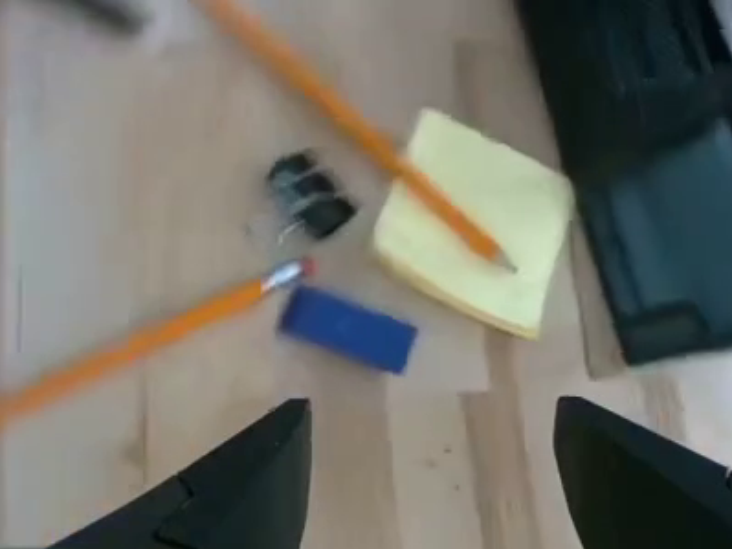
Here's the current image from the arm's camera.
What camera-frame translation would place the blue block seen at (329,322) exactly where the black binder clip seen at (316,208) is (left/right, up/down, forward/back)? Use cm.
left by 0.5, then up by 4.3, then forward by 0.4
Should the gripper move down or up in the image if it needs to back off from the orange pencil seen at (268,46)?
down
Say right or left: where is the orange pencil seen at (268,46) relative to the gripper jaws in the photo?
left
